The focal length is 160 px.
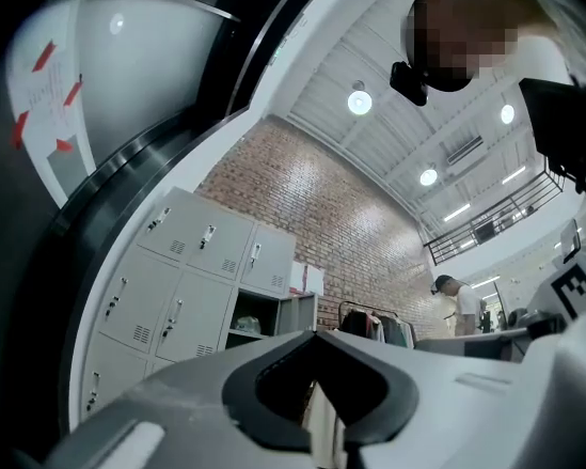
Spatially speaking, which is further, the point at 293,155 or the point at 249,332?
the point at 293,155

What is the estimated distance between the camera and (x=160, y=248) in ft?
2.299

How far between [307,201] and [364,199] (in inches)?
64.82

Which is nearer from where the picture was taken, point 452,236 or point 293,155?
point 293,155

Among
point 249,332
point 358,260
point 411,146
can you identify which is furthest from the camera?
point 411,146

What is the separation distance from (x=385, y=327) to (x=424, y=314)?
2.088m

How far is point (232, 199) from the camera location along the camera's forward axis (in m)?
1.596

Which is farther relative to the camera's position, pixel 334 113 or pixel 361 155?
pixel 361 155

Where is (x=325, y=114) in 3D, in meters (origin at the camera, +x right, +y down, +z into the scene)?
(0.736, -2.978, 3.475)

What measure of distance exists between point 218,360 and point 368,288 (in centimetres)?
212.3

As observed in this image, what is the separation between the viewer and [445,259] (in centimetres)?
332.5

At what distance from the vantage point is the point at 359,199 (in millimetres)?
3007

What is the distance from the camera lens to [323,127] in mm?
3706

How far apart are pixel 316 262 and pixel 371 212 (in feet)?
6.669

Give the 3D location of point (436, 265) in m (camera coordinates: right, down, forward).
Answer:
(3.936, 0.804, 3.434)

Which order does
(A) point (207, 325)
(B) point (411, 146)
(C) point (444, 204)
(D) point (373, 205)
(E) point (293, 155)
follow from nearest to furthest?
(A) point (207, 325)
(E) point (293, 155)
(D) point (373, 205)
(B) point (411, 146)
(C) point (444, 204)

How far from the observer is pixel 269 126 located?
2.914 metres

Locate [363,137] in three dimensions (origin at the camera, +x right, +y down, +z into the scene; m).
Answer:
(1.786, -2.578, 3.668)

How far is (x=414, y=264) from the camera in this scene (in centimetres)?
292.4

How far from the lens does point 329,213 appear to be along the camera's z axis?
2244 millimetres

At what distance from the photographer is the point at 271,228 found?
1.107 meters

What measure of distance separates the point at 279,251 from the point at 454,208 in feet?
22.019

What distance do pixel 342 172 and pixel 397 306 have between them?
2804mm
